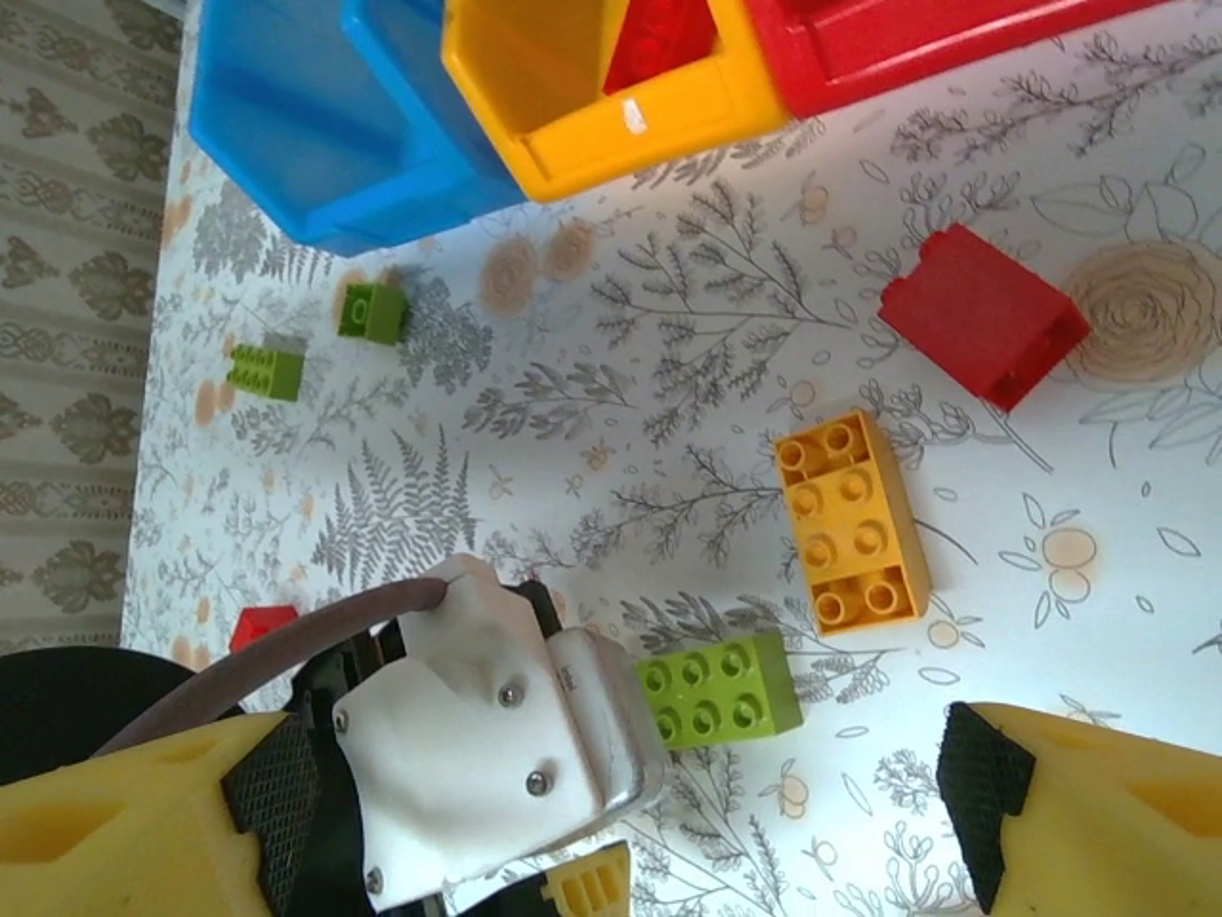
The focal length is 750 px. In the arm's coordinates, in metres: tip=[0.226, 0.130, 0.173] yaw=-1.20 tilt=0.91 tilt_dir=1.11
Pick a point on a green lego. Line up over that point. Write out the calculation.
Green lego: at (728, 692)
Going straight down, the gripper lands at: (986, 654)
Offset right in the picture ≈ -0.076 m
Offset up in the picture ≈ -0.013 m
Picture right, in the arm's axes = (cos(yaw), sin(yaw)) = (cos(-1.20), sin(-1.20)) = (0.362, -0.932)
Picture up, in the arm's axes = (-sin(yaw), cos(yaw)) = (0.932, 0.362)
Move = offset right * picture right + offset up * picture up = -0.076 * (0.362, -0.932) + (-0.013) * (0.932, 0.362) = (-0.040, 0.066) m
Target = tip + move = (0.226, 0.130) + (-0.040, 0.066) = (0.186, 0.196) m
Distance to move = sqrt((-0.040)^2 + 0.066^2) = 0.077 m
Lined up already (within 0.02 m)? 0.077 >= 0.02, so no
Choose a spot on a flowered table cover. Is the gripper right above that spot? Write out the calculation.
Flowered table cover: at (604, 363)
Going straight down, the gripper lands at: (986, 654)
Offset right in the picture ≈ -0.139 m
Offset up in the picture ≈ 0.116 m
Picture right, in the arm's axes = (cos(yaw), sin(yaw)) = (cos(-1.20), sin(-1.20)) = (0.362, -0.932)
Picture up, in the arm's axes = (-sin(yaw), cos(yaw)) = (0.932, 0.362)
Move = offset right * picture right + offset up * picture up = -0.139 * (0.362, -0.932) + 0.116 * (0.932, 0.362) = (0.058, 0.172) m
Target = tip + move = (0.226, 0.130) + (0.058, 0.172) = (0.284, 0.302) m
Distance to move = sqrt(0.058^2 + 0.172^2) = 0.182 m
Lined up (within 0.02 m)? 0.182 >= 0.02, so no
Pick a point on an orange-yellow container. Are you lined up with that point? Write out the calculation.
Orange-yellow container: at (527, 62)
Going straight down, the gripper lands at: (986, 654)
Offset right in the picture ≈ -0.136 m
Offset up in the picture ≈ 0.233 m
Picture right, in the arm's axes = (cos(yaw), sin(yaw)) = (cos(-1.20), sin(-1.20)) = (0.362, -0.932)
Picture up, in the arm's axes = (-sin(yaw), cos(yaw)) = (0.932, 0.362)
Move = offset right * picture right + offset up * picture up = -0.136 * (0.362, -0.932) + 0.233 * (0.932, 0.362) = (0.168, 0.211) m
Target = tip + move = (0.226, 0.130) + (0.168, 0.211) = (0.394, 0.341) m
Distance to move = sqrt(0.168^2 + 0.211^2) = 0.270 m
Lined up (within 0.02 m)? 0.270 >= 0.02, so no
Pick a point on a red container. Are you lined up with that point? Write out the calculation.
Red container: at (837, 52)
Going straight down, the gripper lands at: (986, 654)
Offset right in the picture ≈ -0.011 m
Offset up in the picture ≈ 0.174 m
Picture right, in the arm's axes = (cos(yaw), sin(yaw)) = (cos(-1.20), sin(-1.20)) = (0.362, -0.932)
Picture up, in the arm's axes = (-sin(yaw), cos(yaw)) = (0.932, 0.362)
Move = offset right * picture right + offset up * picture up = -0.011 * (0.362, -0.932) + 0.174 * (0.932, 0.362) = (0.158, 0.073) m
Target = tip + move = (0.226, 0.130) + (0.158, 0.073) = (0.384, 0.203) m
Distance to move = sqrt(0.158^2 + 0.073^2) = 0.174 m
Lined up (within 0.02 m)? 0.174 >= 0.02, so no
